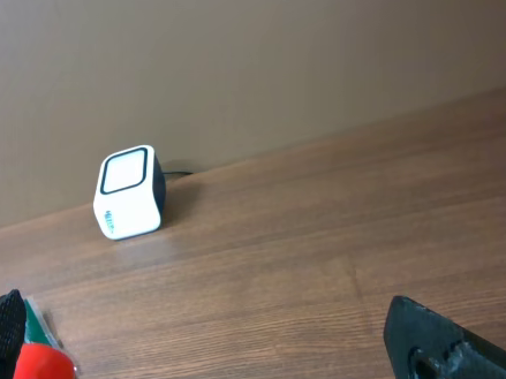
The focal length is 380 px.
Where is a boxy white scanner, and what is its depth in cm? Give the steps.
Position in the image: (130, 188)
Edge pixels: (94, 201), (163, 184)
Size in the image = sqrt((163 - 94)**2 + (201 - 184)**2) = 71 px
Real size ~ 9.9 cm
Depth = focal length * real size / size in the image = 380 * 9.9 / 71 = 53.0 cm
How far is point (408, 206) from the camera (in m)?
0.39
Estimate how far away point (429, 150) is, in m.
0.48
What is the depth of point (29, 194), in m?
0.69
